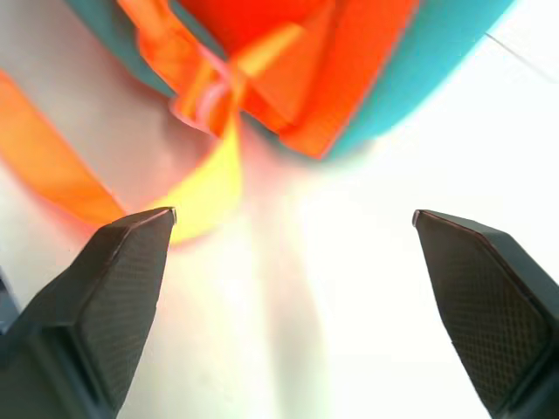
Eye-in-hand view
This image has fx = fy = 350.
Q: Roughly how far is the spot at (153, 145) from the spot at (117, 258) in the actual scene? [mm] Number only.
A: 127
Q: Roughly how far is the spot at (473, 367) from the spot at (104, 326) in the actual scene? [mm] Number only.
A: 75
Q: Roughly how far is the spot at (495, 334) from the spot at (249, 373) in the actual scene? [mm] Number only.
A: 96
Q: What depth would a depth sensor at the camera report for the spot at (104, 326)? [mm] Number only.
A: 62
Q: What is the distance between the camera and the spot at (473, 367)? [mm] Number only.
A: 72
